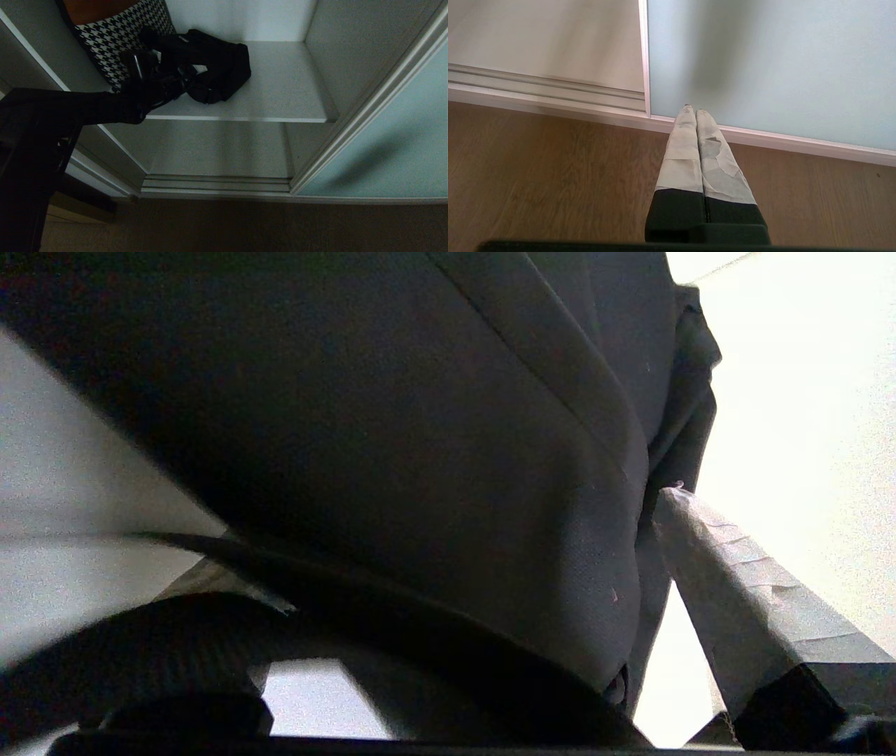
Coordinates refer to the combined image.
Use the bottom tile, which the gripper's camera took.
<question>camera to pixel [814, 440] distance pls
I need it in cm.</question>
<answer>around 44.0 centimetres</answer>
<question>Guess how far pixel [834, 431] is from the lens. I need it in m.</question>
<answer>around 0.431 metres</answer>
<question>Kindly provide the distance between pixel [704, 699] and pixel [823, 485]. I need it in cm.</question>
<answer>around 23.2 centimetres</answer>
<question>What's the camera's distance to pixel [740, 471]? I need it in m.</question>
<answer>around 0.477 metres</answer>
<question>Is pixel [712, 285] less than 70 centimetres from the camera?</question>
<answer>yes</answer>
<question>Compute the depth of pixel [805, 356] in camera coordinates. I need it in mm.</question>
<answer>around 461 millimetres</answer>
